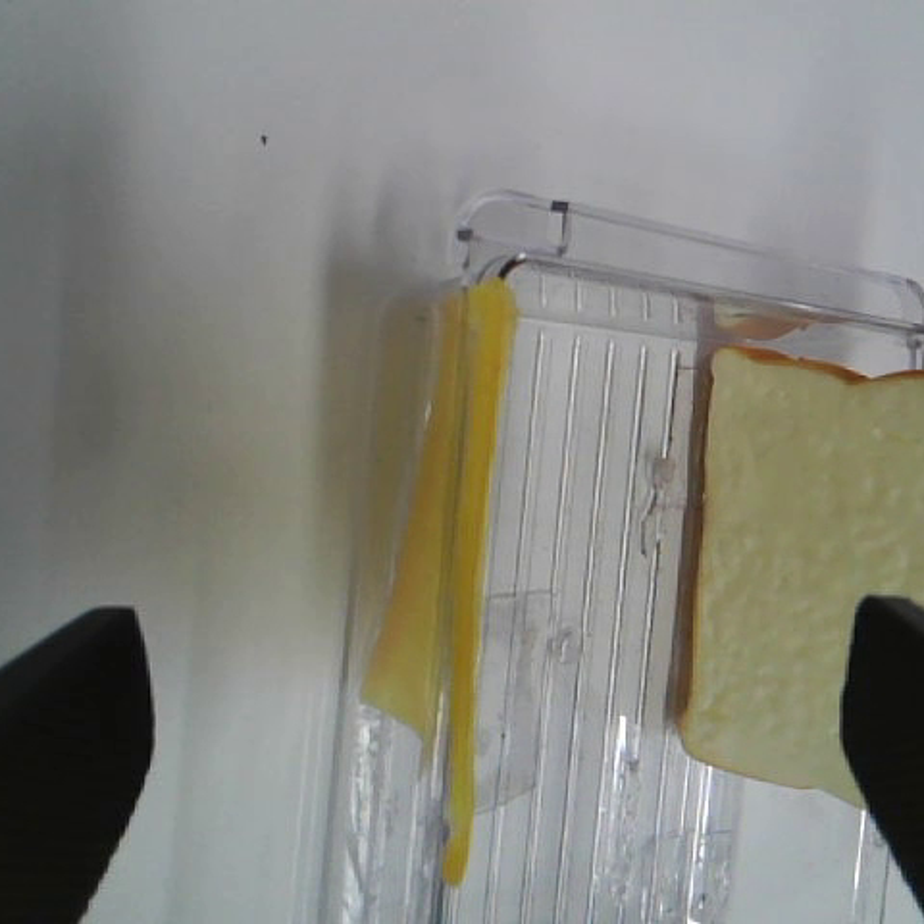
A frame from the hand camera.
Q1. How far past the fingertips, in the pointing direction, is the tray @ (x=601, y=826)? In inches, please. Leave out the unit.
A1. 3.7

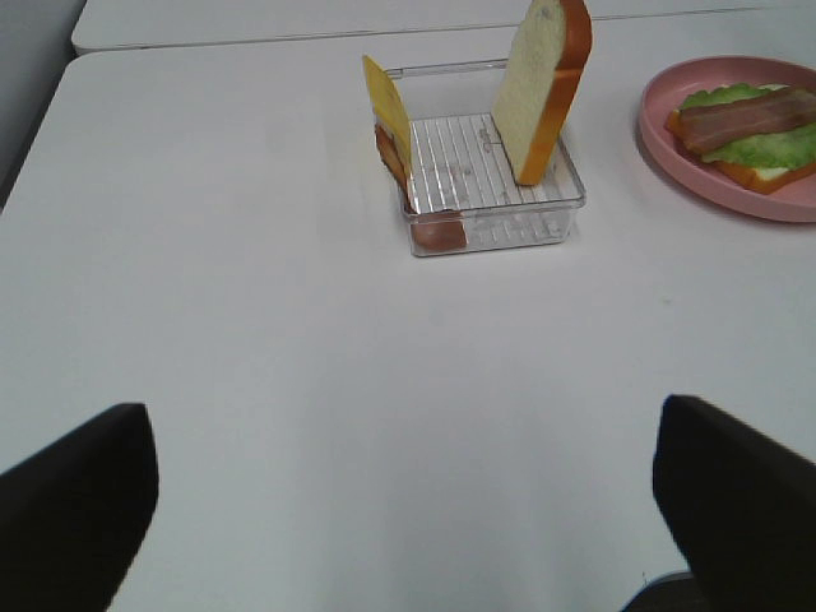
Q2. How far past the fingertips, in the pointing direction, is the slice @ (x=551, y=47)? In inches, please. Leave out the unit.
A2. 15.4

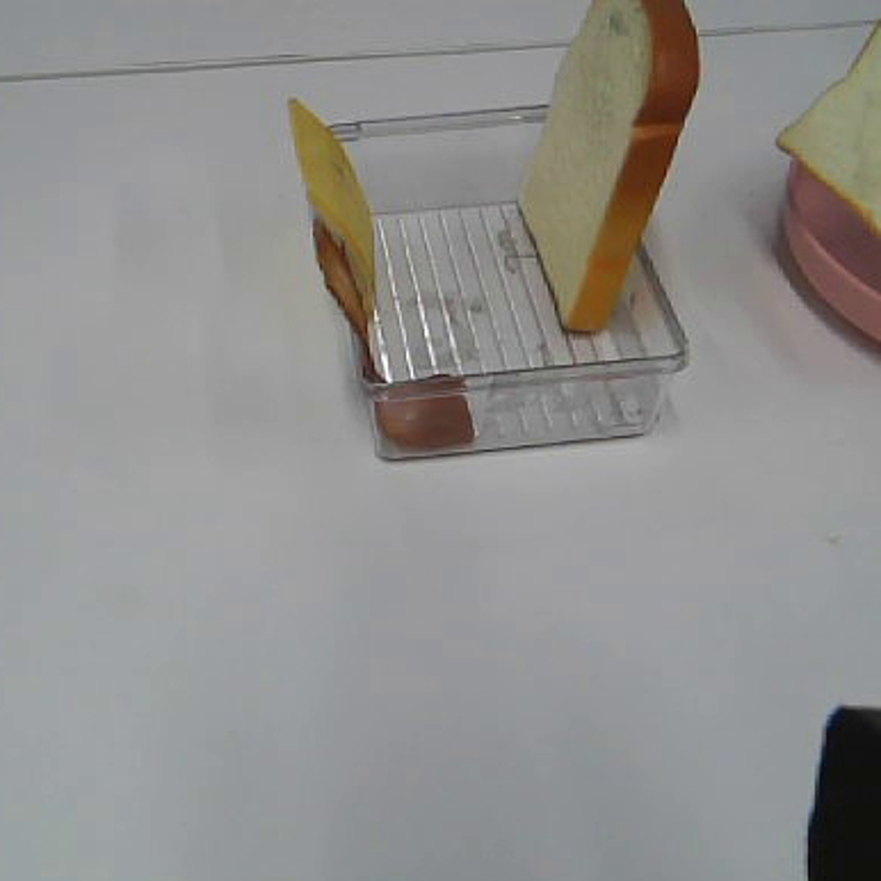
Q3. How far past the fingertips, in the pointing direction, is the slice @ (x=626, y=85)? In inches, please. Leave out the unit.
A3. 15.4

